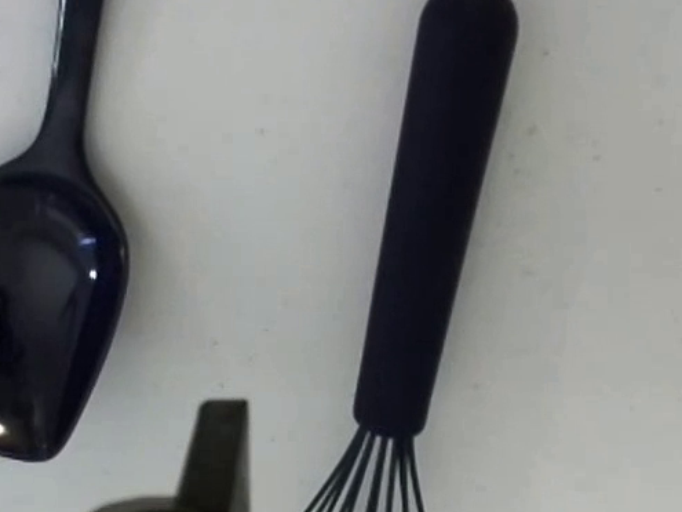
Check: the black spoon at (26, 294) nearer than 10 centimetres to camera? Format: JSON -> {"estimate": false}
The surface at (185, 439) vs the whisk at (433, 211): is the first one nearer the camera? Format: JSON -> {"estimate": false}
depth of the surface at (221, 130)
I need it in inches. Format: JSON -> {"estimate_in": 11.2}
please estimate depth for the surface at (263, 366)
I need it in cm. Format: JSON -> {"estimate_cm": 31.5}
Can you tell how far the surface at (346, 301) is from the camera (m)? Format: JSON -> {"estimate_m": 0.303}
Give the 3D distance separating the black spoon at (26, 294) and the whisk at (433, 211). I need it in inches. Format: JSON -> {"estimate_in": 4.4}
